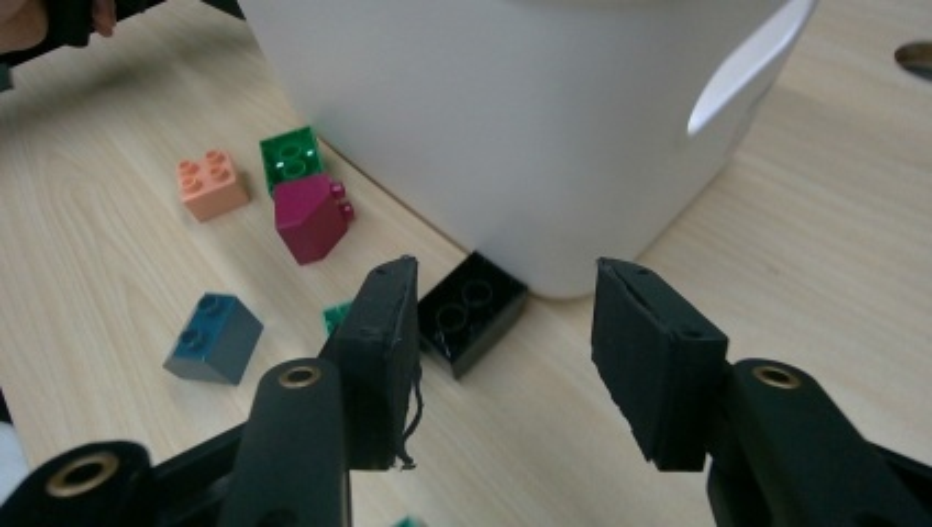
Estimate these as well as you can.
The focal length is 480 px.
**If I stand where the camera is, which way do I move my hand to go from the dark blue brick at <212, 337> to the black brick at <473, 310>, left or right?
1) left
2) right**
2

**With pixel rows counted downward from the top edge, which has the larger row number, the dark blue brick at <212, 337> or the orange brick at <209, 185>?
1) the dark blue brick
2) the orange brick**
1

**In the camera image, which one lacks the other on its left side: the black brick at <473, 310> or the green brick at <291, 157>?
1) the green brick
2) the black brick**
1

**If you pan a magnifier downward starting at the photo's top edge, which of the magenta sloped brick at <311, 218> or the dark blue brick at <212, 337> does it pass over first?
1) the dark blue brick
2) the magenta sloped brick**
2

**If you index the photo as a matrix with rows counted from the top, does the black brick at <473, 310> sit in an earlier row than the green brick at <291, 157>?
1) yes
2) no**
2

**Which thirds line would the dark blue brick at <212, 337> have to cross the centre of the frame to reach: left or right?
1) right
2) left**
1

